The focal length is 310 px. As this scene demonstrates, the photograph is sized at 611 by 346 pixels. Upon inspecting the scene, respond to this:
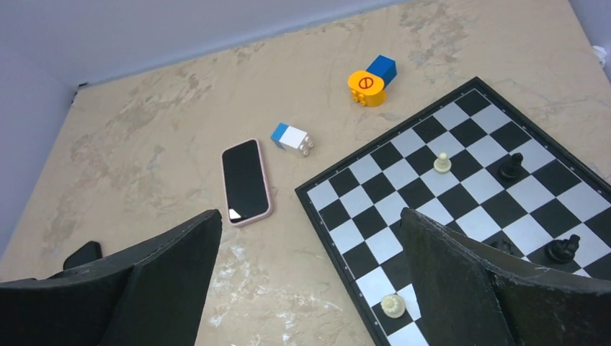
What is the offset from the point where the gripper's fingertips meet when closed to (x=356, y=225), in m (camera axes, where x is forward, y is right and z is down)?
(0.270, 0.062, 0.038)

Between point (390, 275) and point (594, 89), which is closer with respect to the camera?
point (390, 275)

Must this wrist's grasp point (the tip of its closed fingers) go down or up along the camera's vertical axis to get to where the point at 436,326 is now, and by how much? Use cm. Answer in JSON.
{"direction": "down", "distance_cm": 2.4}

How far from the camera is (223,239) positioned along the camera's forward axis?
499 millimetres

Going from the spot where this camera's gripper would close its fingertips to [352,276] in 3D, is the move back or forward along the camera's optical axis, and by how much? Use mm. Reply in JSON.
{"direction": "forward", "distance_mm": 244}

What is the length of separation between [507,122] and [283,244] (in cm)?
34.9

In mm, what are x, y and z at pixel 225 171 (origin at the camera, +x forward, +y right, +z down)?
(540, -148, -9)

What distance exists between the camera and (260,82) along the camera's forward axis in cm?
62.6

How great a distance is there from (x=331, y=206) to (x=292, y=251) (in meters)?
0.087

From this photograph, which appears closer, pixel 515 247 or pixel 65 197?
pixel 515 247

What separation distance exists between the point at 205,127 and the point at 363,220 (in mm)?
380

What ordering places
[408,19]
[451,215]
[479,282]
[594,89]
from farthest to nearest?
1. [408,19]
2. [594,89]
3. [451,215]
4. [479,282]

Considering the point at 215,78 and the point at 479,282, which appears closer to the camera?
the point at 479,282

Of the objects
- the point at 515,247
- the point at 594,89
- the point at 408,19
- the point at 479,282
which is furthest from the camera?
the point at 408,19

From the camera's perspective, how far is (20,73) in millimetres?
778

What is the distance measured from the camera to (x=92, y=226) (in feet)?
1.991

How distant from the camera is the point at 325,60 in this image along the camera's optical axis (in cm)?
59.4

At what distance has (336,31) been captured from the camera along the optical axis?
2.029ft

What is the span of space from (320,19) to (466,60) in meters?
0.316

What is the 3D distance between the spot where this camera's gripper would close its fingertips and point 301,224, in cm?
32.1

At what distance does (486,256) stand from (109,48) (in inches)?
36.57

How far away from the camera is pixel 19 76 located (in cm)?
77.3

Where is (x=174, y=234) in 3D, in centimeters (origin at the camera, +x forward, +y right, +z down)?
(10.5, -4.6, 1.9)

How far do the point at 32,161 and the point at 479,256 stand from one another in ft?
3.332

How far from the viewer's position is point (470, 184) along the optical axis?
1.283 feet

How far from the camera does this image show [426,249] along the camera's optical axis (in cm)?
11.2

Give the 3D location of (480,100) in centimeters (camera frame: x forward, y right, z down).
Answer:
(43.4, 23.7, -10.7)
